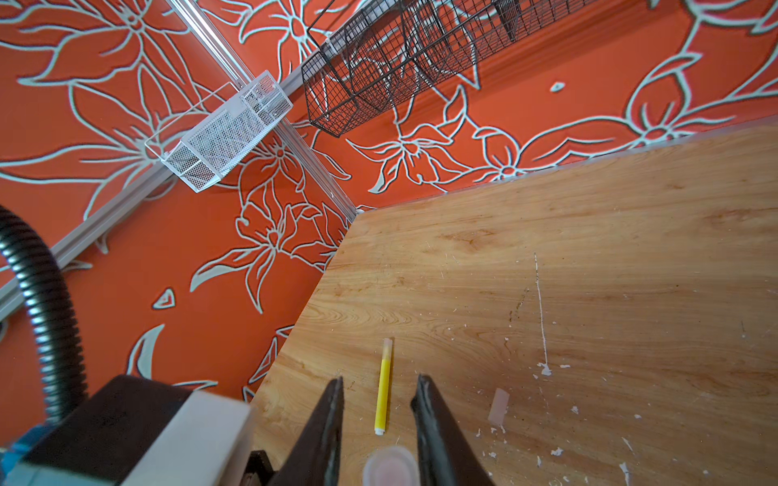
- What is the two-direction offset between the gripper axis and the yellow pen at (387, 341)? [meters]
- 0.017 meters right, 0.287 meters down
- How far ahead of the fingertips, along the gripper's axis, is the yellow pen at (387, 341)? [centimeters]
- 28.9 centimeters
